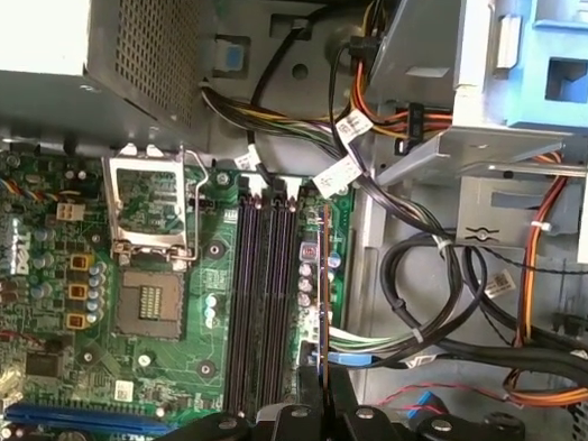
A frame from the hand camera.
depth reading for the spot at pixel [522, 310]: 21.8 cm
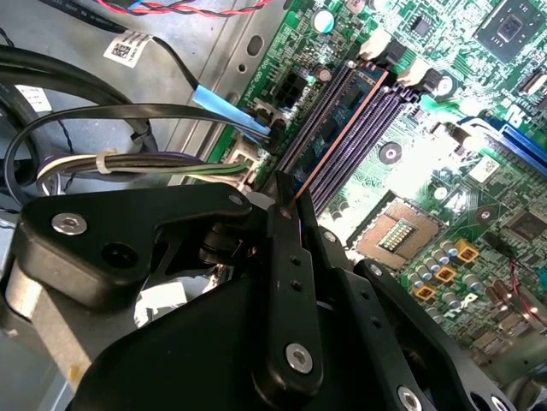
depth reading for the spot at pixel [434, 116]: 16.7 cm
